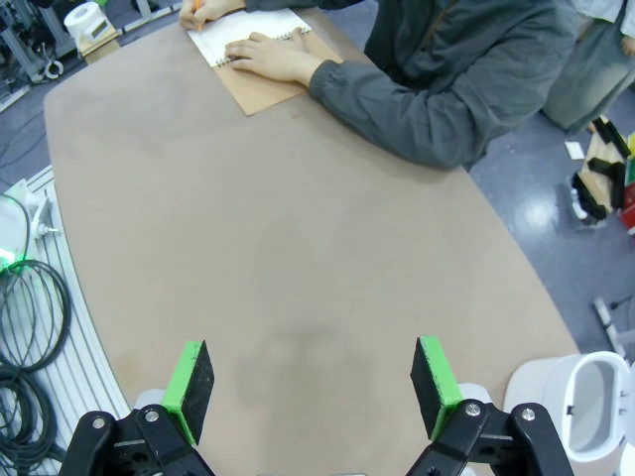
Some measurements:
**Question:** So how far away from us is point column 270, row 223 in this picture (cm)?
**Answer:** 48.5 centimetres

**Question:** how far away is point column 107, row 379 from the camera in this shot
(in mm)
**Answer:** 529 millimetres

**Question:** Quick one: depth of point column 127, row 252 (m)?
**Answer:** 0.460 metres

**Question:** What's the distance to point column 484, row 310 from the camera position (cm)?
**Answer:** 46.2 centimetres

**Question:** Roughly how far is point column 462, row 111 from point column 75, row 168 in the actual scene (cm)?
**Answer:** 60.8 centimetres

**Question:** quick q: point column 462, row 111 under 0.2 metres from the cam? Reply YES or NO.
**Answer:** NO

